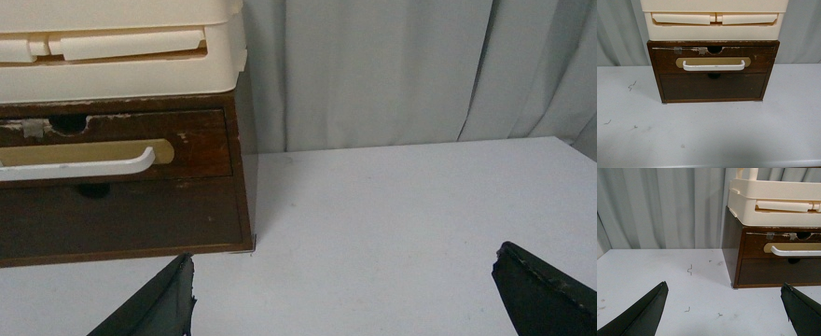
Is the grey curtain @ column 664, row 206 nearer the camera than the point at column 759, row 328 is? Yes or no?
no
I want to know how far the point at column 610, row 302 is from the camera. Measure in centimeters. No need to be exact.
~41 centimetres
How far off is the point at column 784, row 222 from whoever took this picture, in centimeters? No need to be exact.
~36 centimetres
